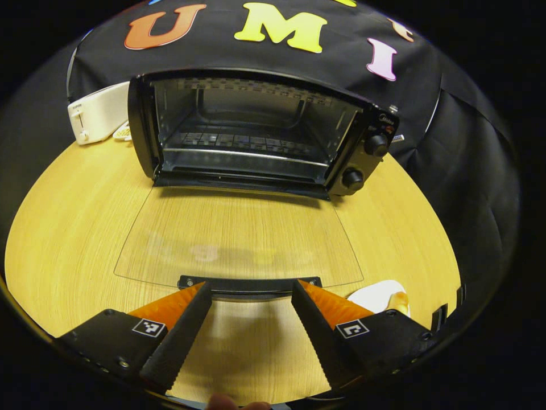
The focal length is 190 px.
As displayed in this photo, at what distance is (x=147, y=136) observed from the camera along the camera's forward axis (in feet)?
0.542

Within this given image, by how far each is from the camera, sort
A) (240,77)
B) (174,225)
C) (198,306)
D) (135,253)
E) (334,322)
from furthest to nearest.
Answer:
(174,225) > (135,253) > (240,77) > (198,306) > (334,322)

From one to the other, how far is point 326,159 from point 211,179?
167 millimetres

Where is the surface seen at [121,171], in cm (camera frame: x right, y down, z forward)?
(-26.7, -7.2, 23.6)

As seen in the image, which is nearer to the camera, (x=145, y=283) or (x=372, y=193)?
(x=145, y=283)

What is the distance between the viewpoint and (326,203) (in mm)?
297

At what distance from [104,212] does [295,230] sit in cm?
28.4

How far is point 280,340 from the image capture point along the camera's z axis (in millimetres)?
140

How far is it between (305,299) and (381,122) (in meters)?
0.233

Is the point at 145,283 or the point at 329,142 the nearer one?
the point at 145,283

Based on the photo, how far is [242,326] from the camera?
0.144 meters

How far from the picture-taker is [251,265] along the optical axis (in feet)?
0.644

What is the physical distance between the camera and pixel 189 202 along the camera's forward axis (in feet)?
0.767

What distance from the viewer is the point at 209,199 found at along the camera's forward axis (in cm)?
24.6

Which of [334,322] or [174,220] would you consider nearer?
[334,322]

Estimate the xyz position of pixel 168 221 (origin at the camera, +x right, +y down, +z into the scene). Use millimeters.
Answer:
(-134, 23, 205)

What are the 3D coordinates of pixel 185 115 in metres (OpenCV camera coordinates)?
(-0.152, -0.185, 0.262)

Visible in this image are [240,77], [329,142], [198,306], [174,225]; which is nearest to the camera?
[198,306]

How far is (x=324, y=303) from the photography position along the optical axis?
0.107 metres

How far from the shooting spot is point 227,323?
0.143m

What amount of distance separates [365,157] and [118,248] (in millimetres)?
350

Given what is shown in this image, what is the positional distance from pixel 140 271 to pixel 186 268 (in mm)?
58

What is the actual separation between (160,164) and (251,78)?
17.2 centimetres
